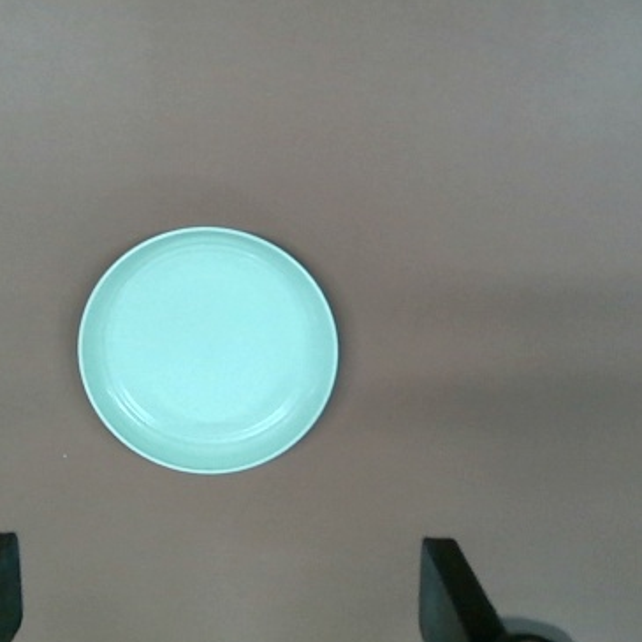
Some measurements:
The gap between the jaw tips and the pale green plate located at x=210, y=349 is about 37.8 cm.
